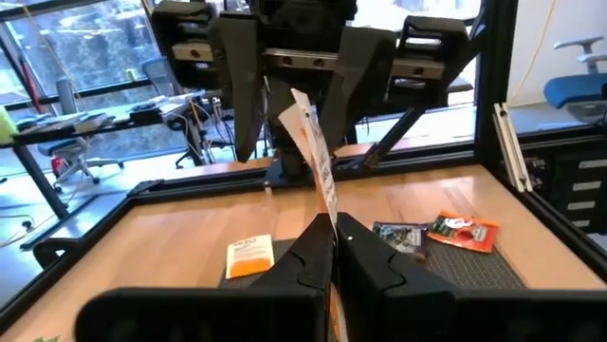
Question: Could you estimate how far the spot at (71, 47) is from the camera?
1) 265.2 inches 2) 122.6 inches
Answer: 2

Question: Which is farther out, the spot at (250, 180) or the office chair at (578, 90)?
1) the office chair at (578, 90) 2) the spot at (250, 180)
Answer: 1

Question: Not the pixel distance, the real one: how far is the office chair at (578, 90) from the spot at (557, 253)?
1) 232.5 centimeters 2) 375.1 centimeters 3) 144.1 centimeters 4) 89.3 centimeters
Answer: 1

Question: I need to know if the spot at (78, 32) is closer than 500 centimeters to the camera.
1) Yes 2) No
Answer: 1

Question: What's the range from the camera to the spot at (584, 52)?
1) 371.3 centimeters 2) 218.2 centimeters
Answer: 2

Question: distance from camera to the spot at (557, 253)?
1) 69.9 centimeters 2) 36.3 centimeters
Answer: 2

